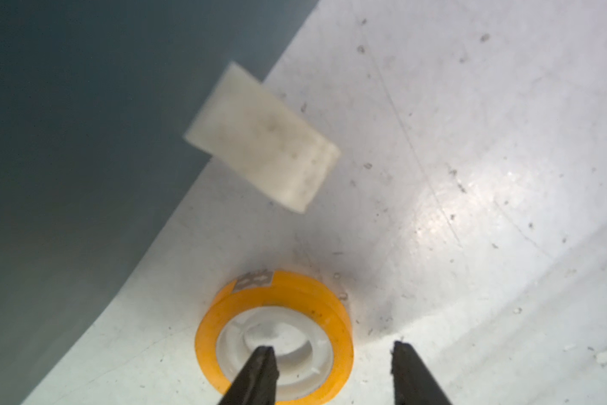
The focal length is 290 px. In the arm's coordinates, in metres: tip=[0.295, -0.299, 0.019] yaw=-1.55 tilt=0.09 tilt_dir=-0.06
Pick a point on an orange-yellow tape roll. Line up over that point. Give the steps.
Orange-yellow tape roll: pixel (284, 289)
Spot straight below the gripper: (322, 348)
Gap right in the image ≈ -0.011 m
Gap up in the image ≈ 0.024 m
Image right, in the arm's axes = (cos(yaw), sin(yaw)) = (cos(-1.55), sin(-1.55)) = (0.021, -1.000)
Image up, in the arm's axes = (-sin(yaw), cos(yaw)) = (1.000, 0.021)
Move = gap right * image right + gap up * image up = -0.011 * (0.021, -1.000) + 0.024 * (1.000, 0.021) = (0.024, 0.012) m
Goal = tip + move = (0.295, -0.299) + (0.024, 0.012) = (0.319, -0.287) m
Length of the move = sqrt(0.024^2 + 0.012^2) = 0.027 m
Lined up before moving (within 0.02 m)? 0.027 >= 0.02, so no
